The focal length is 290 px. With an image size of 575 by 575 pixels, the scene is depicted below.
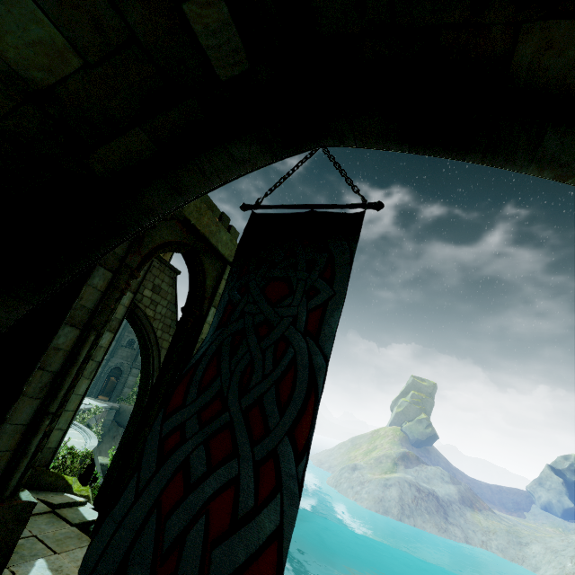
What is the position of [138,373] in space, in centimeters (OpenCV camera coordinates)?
(-1635, 943, 3161)

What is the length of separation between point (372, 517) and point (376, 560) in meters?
5.99

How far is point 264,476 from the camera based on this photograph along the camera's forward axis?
2.15 metres

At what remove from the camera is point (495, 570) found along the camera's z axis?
31.8 meters

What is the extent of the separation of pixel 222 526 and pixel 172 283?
11241mm

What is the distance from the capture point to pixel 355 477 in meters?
44.7

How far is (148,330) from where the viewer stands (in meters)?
11.4

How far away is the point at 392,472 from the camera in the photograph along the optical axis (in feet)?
149

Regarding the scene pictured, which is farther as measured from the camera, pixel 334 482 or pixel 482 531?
pixel 334 482

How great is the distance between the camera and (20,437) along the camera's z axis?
180 inches

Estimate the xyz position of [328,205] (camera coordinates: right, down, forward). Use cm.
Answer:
(53, -106, 371)

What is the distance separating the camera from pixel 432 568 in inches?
1169

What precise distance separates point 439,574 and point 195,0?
4437 centimetres

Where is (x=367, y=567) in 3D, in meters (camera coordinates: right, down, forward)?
(8.57, 29.81, 30.62)

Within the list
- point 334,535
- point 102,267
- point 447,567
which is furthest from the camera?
point 334,535

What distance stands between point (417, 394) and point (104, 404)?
68880mm

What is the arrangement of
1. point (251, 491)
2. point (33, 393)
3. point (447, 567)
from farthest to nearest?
1. point (447, 567)
2. point (33, 393)
3. point (251, 491)

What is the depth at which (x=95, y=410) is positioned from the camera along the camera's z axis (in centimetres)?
2267

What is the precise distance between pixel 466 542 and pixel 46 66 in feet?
170

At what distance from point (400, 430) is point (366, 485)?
2737cm

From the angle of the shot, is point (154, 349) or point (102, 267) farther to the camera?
point (154, 349)

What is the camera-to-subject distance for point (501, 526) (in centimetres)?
3722

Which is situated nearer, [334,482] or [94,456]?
[94,456]
